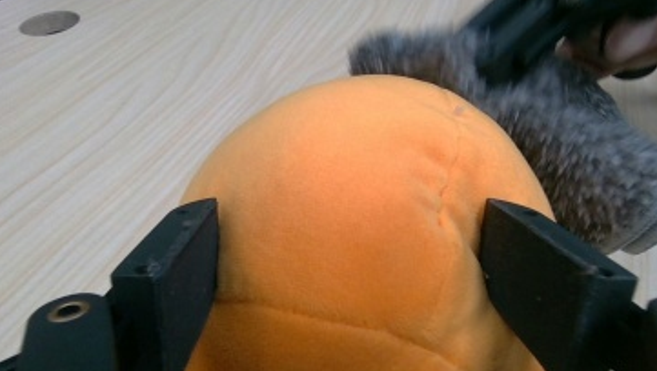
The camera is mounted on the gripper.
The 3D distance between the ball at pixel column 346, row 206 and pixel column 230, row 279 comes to 3.1 cm.
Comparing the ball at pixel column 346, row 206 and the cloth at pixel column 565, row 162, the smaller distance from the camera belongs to the ball.
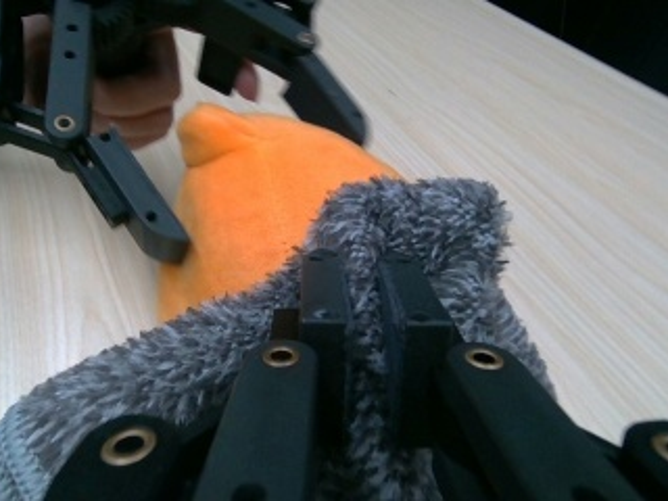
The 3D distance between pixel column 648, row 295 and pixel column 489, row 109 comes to 20.4 cm.
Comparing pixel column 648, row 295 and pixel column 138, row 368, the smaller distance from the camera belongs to pixel column 138, row 368.
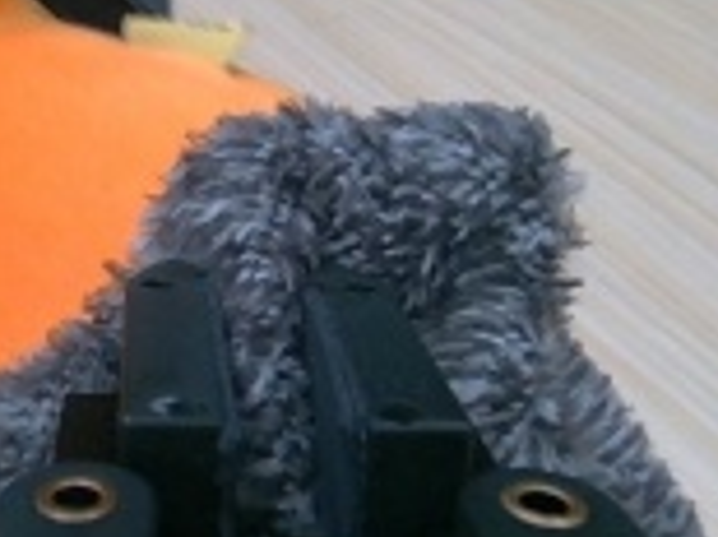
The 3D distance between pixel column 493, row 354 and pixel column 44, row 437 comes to 4.4 cm.
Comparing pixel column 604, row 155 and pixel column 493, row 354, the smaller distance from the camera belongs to pixel column 493, row 354.
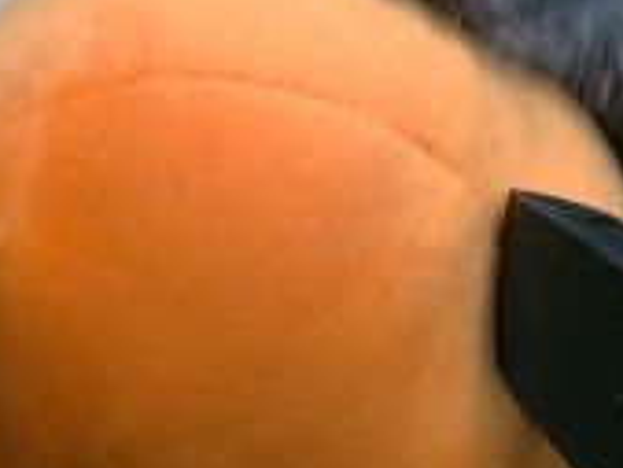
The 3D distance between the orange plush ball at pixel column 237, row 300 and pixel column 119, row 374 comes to 1.6 cm.
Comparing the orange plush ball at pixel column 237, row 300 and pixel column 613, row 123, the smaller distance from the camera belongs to the orange plush ball at pixel column 237, row 300.
